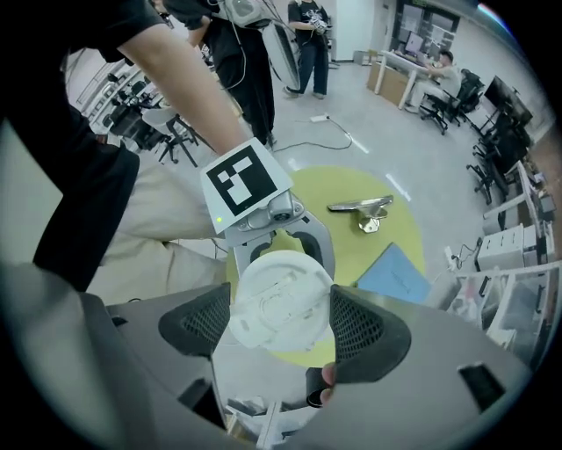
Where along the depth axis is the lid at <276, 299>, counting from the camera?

0.089m

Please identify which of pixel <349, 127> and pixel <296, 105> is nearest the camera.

pixel <349, 127>

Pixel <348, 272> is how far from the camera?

0.256m

